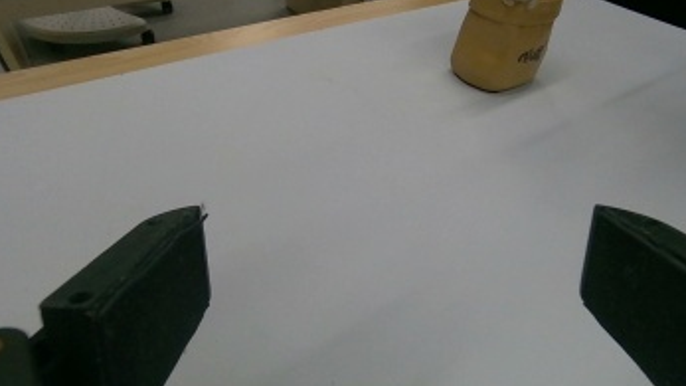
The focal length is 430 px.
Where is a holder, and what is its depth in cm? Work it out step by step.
Position in the image: (505, 38)
Opposite edges: (465, 18), (547, 47)
Span in pixels = √((547 − 465)² + (47 − 18)²) = 87 px
Physical span ≈ 7.5 cm
Distance = focal length × physical span / span in pixels = 430 × 7.5 / 87 = 37.1 cm
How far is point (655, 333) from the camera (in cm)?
7.6
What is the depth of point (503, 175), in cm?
29.6
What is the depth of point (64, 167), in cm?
28.0
